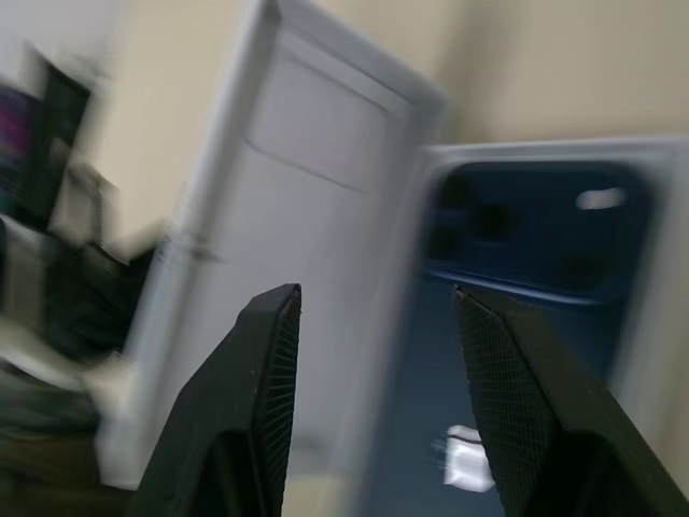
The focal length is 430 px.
> which one closer to camera, the point at (x=453, y=120) or the point at (x=637, y=162)?
The point at (x=637, y=162).
> I'd like to know which is nearer the camera: the point at (x=448, y=157) or the point at (x=254, y=326).
The point at (x=254, y=326).
> Which is further into the scene, the point at (x=410, y=93) or the point at (x=495, y=318)?
The point at (x=410, y=93).
> The point at (x=448, y=157) and the point at (x=637, y=162): distance? Roughly is fine.
6 centimetres.
> Give an estimate of the distance between the point at (x=553, y=375) and the point at (x=453, y=120). Roughly is fine.
12 centimetres.
> Please determine how far apart the point at (x=495, y=318) and the point at (x=410, y=93) are. Roughly is fine.
12 centimetres.
> Depth of the point at (x=553, y=375) from the viewer? Roughly is fine.
6 centimetres.
